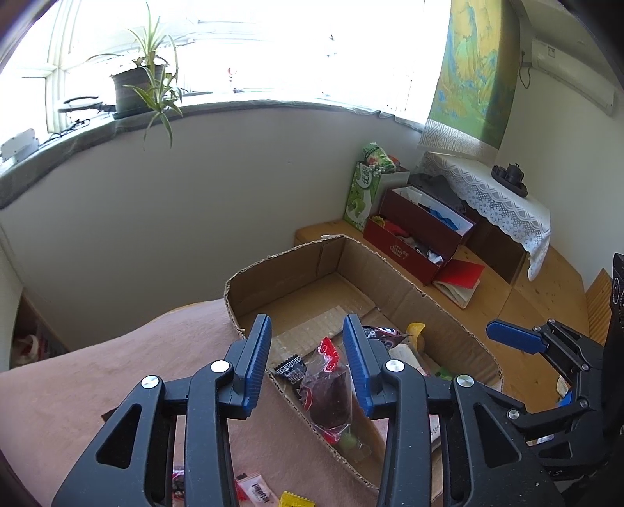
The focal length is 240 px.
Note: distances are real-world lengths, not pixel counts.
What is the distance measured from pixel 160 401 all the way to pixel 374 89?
2.012 m

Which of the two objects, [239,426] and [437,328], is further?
[437,328]

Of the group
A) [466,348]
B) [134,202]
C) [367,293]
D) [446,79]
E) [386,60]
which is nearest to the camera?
[466,348]

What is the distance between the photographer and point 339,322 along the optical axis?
0.873ft

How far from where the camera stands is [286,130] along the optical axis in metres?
0.579

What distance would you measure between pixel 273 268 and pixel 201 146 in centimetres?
41.5

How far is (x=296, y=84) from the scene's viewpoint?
3.836 ft

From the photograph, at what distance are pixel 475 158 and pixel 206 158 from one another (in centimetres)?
162.6

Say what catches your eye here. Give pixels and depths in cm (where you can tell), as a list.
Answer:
- small black packet (290, 368): 21.0 cm
- clear wrapper (327, 398)
- low cardboard box (280, 269): 26.2 cm

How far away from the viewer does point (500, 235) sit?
1007mm

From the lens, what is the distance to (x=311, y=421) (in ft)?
0.490

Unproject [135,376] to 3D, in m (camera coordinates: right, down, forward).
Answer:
(-0.179, 0.123, 0.180)

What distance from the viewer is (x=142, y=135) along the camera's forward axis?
377mm

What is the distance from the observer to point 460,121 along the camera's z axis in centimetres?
91.7

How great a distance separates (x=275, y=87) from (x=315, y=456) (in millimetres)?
1517

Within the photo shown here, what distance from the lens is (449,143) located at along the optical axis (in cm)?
97.3

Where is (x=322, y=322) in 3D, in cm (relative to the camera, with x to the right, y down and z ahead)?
(1.7, 7.1, 26.4)

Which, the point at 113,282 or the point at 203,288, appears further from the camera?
the point at 203,288
